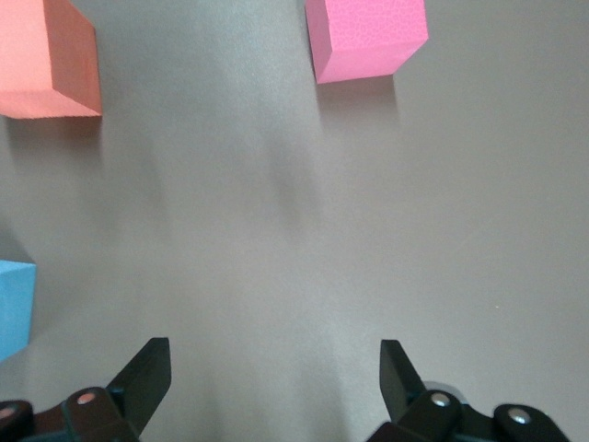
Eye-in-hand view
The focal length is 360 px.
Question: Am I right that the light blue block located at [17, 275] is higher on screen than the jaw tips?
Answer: yes

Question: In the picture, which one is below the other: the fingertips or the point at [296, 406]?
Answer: the point at [296, 406]

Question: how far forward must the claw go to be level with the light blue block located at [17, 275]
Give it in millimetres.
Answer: about 75 mm

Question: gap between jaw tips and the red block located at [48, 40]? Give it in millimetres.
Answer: about 207 mm

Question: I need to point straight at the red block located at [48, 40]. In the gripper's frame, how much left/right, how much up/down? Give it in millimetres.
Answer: 125 mm to the left, 159 mm up

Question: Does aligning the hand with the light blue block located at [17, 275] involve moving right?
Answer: no

